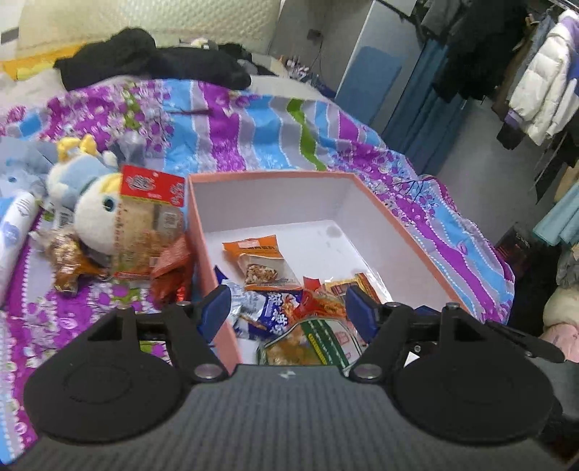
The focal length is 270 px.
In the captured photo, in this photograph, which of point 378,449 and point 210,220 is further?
point 210,220

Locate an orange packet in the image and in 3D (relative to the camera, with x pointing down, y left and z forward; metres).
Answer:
[259,262], at (0.051, 0.042, 0.384)

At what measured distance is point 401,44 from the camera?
163.1 cm

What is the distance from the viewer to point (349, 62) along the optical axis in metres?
1.620

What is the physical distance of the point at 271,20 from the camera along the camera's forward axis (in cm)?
151.0

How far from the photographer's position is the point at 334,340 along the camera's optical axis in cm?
31.5

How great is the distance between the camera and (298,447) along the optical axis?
0.037 m

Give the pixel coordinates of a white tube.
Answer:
[16, 232]

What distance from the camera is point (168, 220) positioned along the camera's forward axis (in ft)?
1.182

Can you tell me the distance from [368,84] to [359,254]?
4.883 feet

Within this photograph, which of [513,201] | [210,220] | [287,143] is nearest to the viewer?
[210,220]

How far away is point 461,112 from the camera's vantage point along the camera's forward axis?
5.682 ft

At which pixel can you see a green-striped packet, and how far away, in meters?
[318,342], 0.314 meters

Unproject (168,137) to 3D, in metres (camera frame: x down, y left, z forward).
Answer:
(-0.201, 0.271, 0.544)

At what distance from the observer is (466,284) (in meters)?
0.536

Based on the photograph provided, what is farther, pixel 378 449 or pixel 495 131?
pixel 495 131

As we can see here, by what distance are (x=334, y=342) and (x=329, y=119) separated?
689 mm

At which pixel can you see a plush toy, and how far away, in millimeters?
(92, 208), 299 millimeters

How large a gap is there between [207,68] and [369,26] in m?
1.379

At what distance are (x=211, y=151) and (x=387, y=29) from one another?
1.764 meters

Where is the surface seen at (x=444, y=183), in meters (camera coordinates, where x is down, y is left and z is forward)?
(-0.387, -1.366, 2.076)

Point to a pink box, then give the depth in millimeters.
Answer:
(197, 232), 307 millimeters

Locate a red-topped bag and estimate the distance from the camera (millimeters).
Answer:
(150, 217), 343 millimeters
